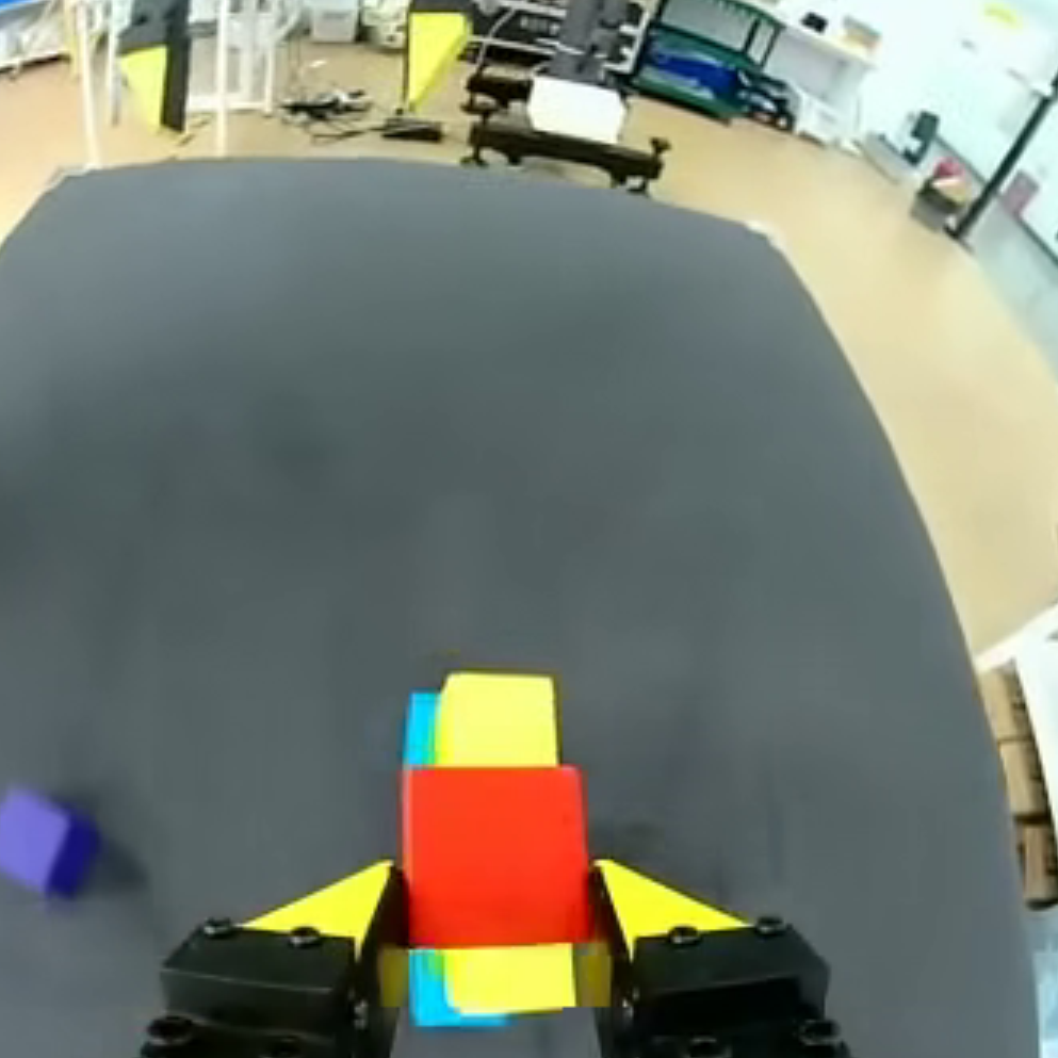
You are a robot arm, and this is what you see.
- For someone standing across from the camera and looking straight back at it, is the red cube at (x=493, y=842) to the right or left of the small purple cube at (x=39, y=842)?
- Left
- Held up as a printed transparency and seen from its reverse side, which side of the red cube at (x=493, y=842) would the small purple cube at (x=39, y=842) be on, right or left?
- Right
